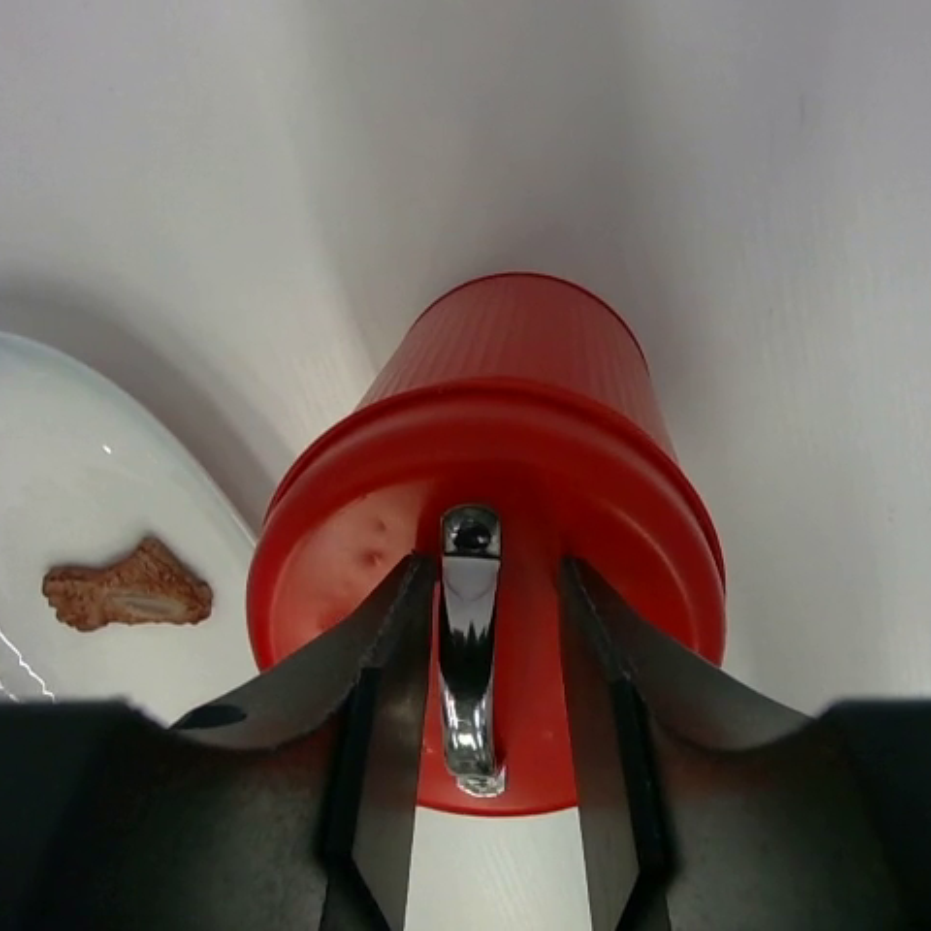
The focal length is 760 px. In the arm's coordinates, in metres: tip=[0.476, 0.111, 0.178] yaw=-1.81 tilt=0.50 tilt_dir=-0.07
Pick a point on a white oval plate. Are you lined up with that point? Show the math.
White oval plate: at (18, 466)
Spot straight below the gripper: (493, 572)
Gap right in the picture ≈ -0.225 m
Gap up in the picture ≈ -0.045 m, after correcting for the viewing angle (in raw pixels, the point is above the landing spot)
Picture right, in the arm's axes = (cos(yaw), sin(yaw)) = (cos(-1.81), sin(-1.81)) = (-0.237, -0.972)
Picture up, in the arm's axes = (-sin(yaw), cos(yaw)) = (0.972, -0.237)
Move = gap right × picture right + gap up × picture up = -0.225 × (-0.237, -0.972) + (-0.045) × (0.972, -0.237) = (0.010, 0.229) m
New position = tip + move = (0.476, 0.111) + (0.010, 0.229) = (0.486, 0.340) m
Length of the move = √(0.010² + 0.229²) = 0.229 m
Lined up (within 0.02 m)? 0.229 ≥ 0.02, so no
